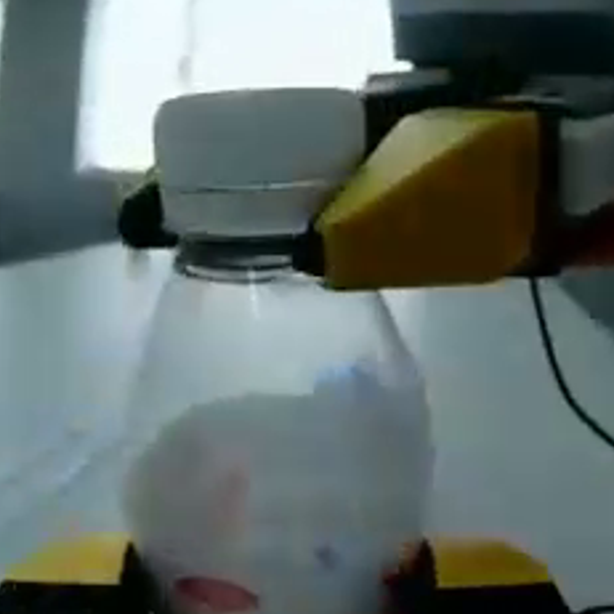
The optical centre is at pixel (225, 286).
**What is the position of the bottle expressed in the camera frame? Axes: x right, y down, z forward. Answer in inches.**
[0.1, 0.8, 3.0]

